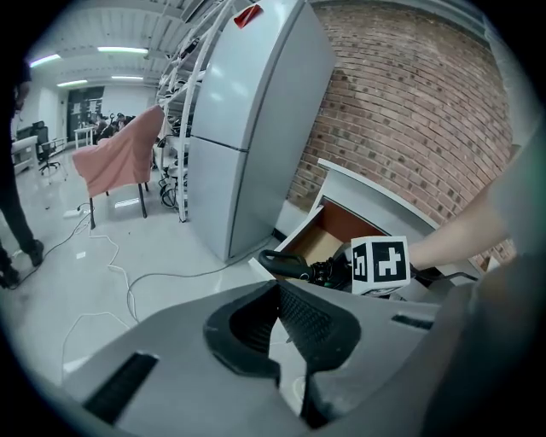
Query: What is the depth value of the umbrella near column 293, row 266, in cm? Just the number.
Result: 25.5
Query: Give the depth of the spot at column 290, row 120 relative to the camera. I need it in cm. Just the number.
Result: 55.7
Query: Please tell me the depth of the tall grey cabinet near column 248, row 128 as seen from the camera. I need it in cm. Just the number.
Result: 40.7
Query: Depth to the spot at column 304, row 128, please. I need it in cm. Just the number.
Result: 68.5
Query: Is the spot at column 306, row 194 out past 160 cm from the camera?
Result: No
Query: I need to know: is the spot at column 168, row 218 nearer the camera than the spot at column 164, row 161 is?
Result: Yes
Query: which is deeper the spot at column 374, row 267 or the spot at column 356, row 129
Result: spot at column 356, row 129
